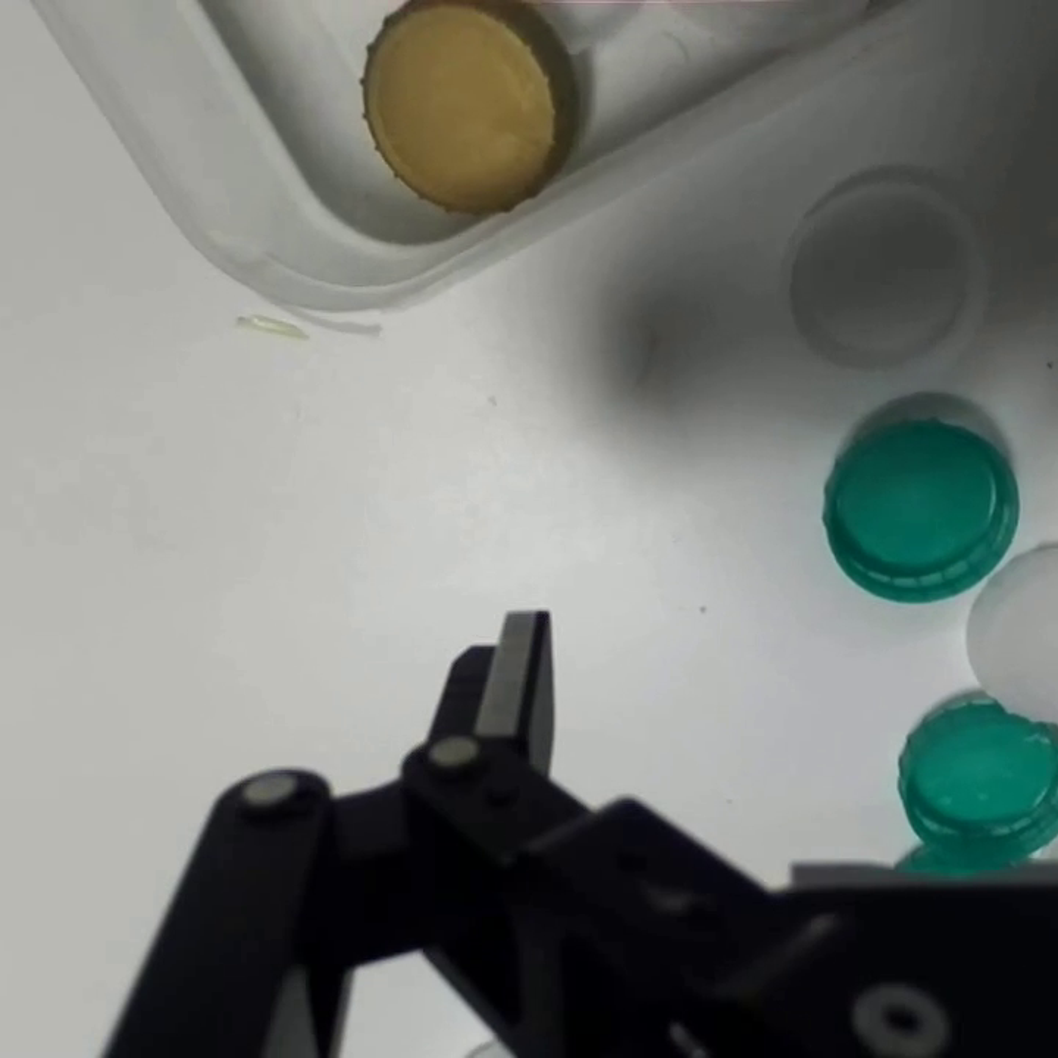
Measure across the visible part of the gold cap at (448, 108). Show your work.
True size ≈ 4.0 cm
Edges: (363, 108), (581, 108)
Size in pixels = 581 − 363 = 218 px
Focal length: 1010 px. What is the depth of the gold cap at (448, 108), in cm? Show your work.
Depth = focal length × true size / size in pixels = 1010 × 4.0 / 218 = 18.5 cm
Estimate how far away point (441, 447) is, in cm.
22.3
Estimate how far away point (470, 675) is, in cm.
13.8
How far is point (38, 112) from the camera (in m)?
0.202
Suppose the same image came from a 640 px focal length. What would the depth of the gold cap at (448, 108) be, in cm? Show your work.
Depth = focal length × true size / size in pixels = 640 × 4.0 / 218 = 11.7 cm
